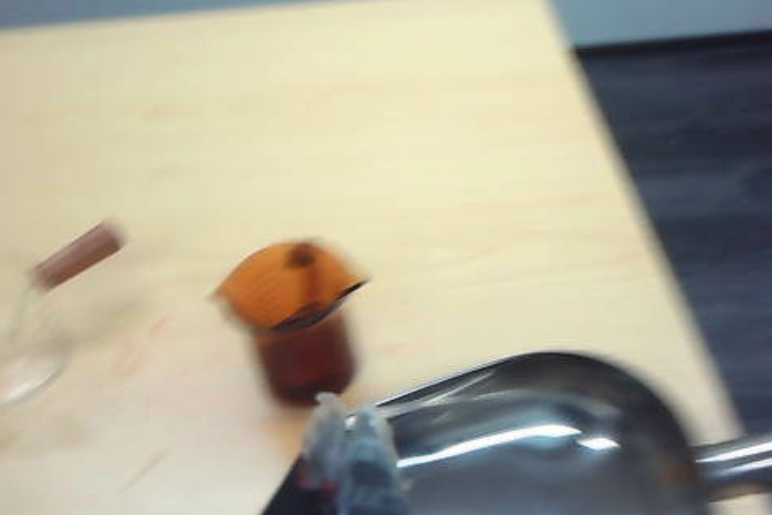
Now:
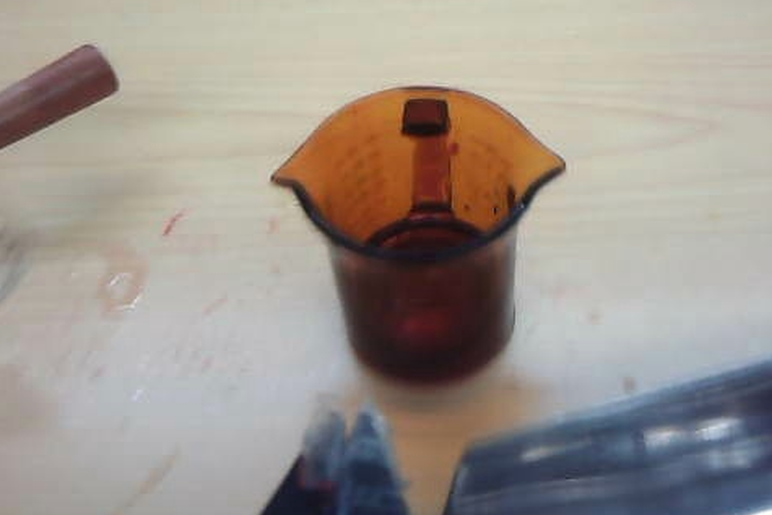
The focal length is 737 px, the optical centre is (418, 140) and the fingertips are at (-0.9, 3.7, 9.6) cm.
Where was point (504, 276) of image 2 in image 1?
[342, 340]
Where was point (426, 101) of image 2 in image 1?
[300, 249]
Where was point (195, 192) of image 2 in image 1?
[172, 306]
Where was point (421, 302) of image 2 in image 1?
[299, 357]
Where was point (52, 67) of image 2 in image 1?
[83, 237]
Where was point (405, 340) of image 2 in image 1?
[292, 380]
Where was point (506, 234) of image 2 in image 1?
[333, 315]
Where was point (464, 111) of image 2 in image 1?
[320, 253]
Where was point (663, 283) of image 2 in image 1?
[445, 343]
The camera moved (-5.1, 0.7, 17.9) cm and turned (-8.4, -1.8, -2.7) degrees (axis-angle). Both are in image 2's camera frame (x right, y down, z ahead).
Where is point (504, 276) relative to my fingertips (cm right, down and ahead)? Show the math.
Match in image 1: (342, 340)
Lens distortion: small
Corrected for the turn = (342, 340) rotated by (8.4, 1.8, 2.7) degrees = (361, 224)
Parallax in x = 361 - 504 = -143 px
Pixels from centre = 361 - 418 = -57 px
Depth = (focal length * move right - pixels from centre * move ahead) / parallax = (737 * (-5.1) - (-57) * 17.9) / (-143) = (-3758.7 - (-1020.3)) / (-143) = -2738.4 / (-143) = 19.1 cm
Right of the camera = (x - centre x) * depth / focal length = (504 - 418) * 19.1 / 737 = 2.2 cm
Down from the camera = (y - centre y) * depth / focal length = (276 - 140) * 19.1 / 737 = 3.5 cm
From the fingertips = (right, down, depth) - fingertips = (2.2, 3.5, 19.1) - (-0.9, 3.7, 9.6) = (3.1, -0.2, 9.5) cm
Would closing now pinch that exact spot? no
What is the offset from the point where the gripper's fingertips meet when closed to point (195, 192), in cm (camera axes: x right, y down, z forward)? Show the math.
Match in image 1: (172, 306)
Lens distortion: small
Corrected for the turn = (172, 306) rotated by (8.4, 1.8, 2.7) degrees = (197, 184)
Parallax in y = 184 - 192 = -8 px, too small to triangulate
Depth by eye ~ 26.2 cm
Right of the camera = (x - centre x) * depth / focal length = (195 - 418) * 26.2 / 737 = -7.9 cm
Down from the camera = (y - centre y) * depth / focal length = (192 - 140) * 26.2 / 737 = 1.8 cm
From the fingertips = (right, down, depth) - fingertips = (-7.9, 1.8, 26.2) - (-0.9, 3.7, 9.6) = (-7.0, -1.9, 16.6) cm
Would closing now pinch that exact spot? no
